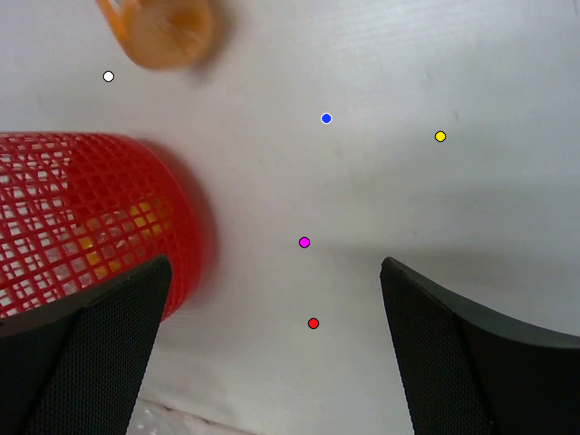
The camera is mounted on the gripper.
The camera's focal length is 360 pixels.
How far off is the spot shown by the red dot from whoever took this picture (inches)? 12.1 inches.
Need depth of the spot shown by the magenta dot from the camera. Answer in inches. 11.3 inches.
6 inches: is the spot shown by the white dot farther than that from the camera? Yes.
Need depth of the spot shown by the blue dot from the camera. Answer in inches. 9.8 inches.
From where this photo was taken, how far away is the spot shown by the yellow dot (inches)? 8.7 inches.
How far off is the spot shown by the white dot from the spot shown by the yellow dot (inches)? 11.6 inches.
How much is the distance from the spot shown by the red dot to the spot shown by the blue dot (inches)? 6.7 inches.
